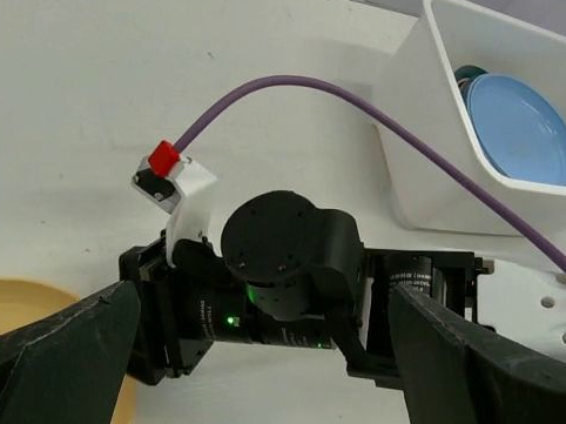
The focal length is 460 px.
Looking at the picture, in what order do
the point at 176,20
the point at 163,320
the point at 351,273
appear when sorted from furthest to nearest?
the point at 176,20
the point at 163,320
the point at 351,273

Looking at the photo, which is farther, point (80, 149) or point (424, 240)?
point (424, 240)

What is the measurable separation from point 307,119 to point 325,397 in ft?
1.155

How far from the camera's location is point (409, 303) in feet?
0.413

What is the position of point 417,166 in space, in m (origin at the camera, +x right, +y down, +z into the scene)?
(0.162, -0.055, 0.561)

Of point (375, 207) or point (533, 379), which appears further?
point (375, 207)

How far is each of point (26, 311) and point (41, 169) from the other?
142mm

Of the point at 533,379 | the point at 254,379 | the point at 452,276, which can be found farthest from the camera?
the point at 254,379

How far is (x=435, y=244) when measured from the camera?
61.8 cm

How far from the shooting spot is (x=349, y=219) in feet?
0.796

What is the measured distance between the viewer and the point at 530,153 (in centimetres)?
63.4

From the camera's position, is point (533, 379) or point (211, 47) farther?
point (211, 47)

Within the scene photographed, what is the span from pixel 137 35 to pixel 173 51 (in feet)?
0.144

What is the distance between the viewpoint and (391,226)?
60.0 cm

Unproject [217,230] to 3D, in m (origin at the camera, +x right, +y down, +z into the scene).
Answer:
(-0.069, 0.020, 0.491)

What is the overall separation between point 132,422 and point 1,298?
5.85 inches

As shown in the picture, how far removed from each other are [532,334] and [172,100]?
444 mm

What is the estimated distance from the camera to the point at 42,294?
37.9 cm

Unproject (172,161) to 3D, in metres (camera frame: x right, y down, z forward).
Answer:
(-0.073, -0.033, 0.304)

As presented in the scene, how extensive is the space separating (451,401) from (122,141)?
1.519 feet

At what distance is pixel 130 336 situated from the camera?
0.145m

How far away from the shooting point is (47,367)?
9.2 cm

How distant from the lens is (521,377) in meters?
0.071
